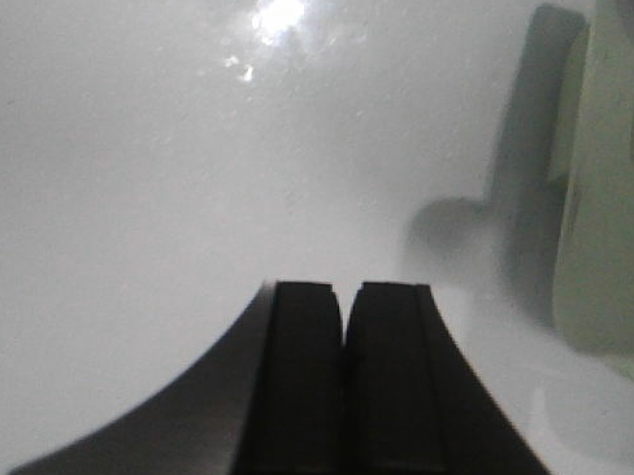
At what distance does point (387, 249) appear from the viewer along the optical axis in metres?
0.340

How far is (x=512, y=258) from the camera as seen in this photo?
1.140 feet

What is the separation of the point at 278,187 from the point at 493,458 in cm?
27.1

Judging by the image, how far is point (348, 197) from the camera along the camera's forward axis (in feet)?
1.119

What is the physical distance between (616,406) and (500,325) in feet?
0.245

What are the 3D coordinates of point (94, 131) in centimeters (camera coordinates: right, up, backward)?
(-11.4, 5.4, -32.9)

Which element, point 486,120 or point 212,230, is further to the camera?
point 486,120

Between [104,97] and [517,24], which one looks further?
[517,24]

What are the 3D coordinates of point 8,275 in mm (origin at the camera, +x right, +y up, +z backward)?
(-146, -17, -314)

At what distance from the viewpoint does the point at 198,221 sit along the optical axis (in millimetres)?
329

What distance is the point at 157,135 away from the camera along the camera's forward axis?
0.333m

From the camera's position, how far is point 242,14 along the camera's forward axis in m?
0.350

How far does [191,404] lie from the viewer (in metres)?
0.081

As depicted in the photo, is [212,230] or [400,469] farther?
[212,230]

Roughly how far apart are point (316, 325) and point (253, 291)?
0.228 meters

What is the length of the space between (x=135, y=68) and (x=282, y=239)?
0.393 ft

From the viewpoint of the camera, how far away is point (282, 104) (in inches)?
13.57

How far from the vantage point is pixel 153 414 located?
79mm

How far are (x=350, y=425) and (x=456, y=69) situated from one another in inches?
12.27

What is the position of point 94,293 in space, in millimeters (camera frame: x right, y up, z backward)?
(-107, -27, -317)

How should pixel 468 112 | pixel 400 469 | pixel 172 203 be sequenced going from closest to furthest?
pixel 400 469, pixel 172 203, pixel 468 112

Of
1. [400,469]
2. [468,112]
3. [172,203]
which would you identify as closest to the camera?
[400,469]

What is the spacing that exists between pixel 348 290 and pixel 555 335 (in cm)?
11.5
